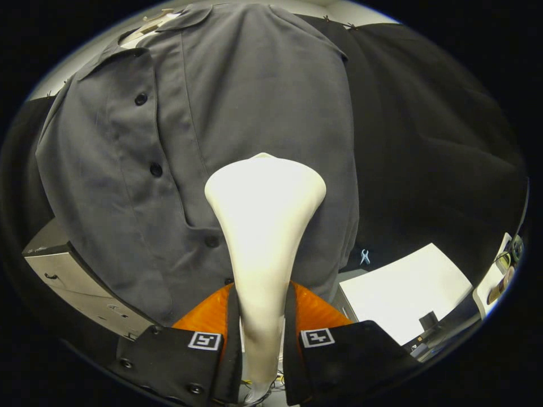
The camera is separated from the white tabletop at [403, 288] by 0.479m.
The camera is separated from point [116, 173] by 0.154m.
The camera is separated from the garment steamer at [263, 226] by 0.129m.
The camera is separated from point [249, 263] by 0.120m.
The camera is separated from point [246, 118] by 0.161m.
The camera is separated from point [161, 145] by 0.157m.
